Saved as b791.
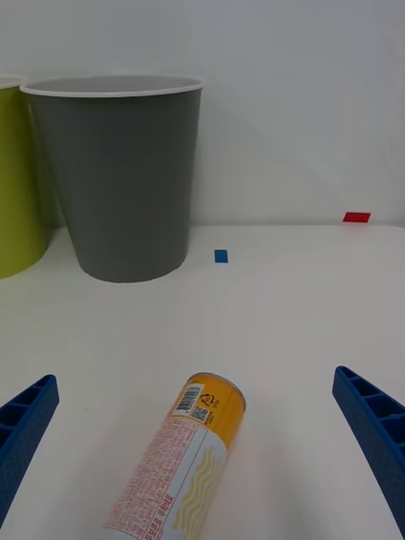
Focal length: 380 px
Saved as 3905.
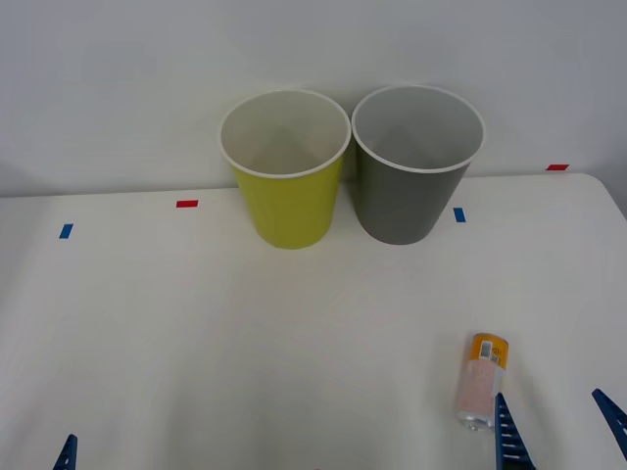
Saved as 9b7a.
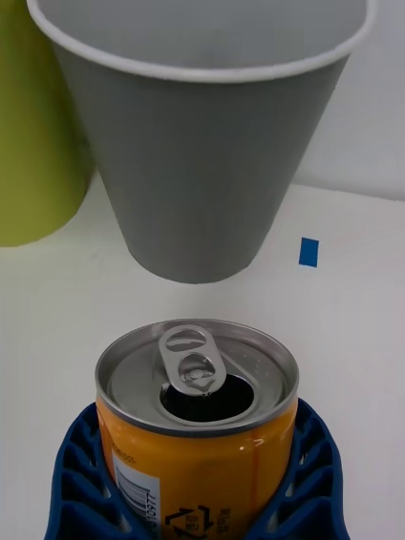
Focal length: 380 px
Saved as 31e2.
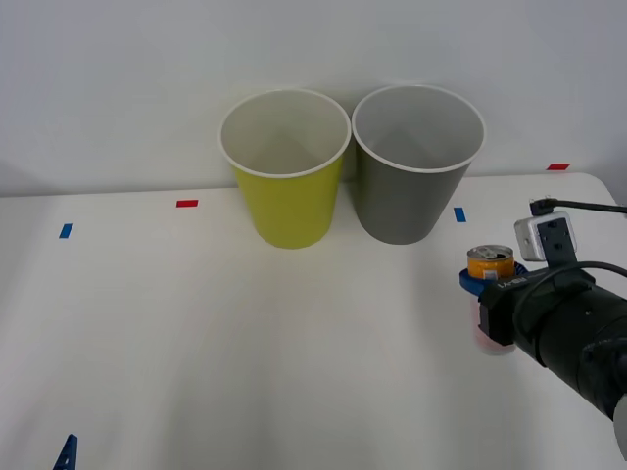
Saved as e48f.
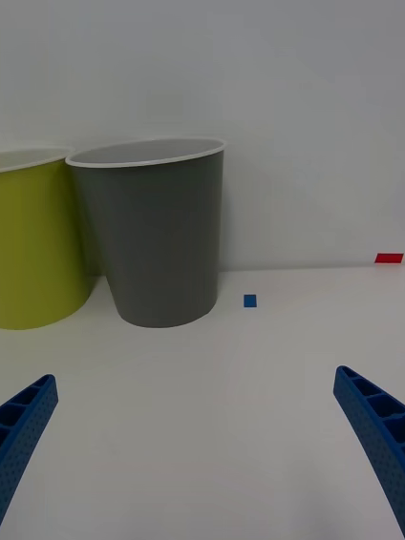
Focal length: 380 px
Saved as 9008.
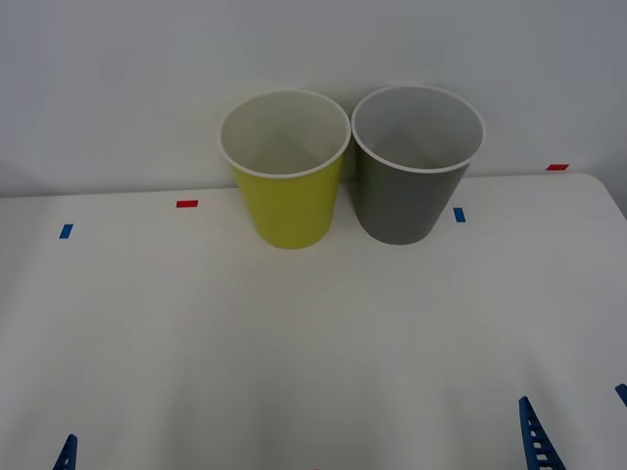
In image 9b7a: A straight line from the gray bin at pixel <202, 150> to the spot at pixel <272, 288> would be 20 cm long.
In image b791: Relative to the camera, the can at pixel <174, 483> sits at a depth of 22 cm.
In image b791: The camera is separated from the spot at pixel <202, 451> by 24 cm.
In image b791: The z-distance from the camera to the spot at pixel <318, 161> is 60 cm.
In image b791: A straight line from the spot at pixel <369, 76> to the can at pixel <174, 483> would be 57 cm long.
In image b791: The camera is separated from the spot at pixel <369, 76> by 54 cm.
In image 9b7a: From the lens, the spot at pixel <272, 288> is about 38 cm away.
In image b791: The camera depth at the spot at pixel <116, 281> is 49 cm.
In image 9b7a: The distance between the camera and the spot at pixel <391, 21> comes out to 32 cm.
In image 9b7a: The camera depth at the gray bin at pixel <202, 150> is 22 cm.
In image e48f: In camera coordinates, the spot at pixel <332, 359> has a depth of 44 cm.
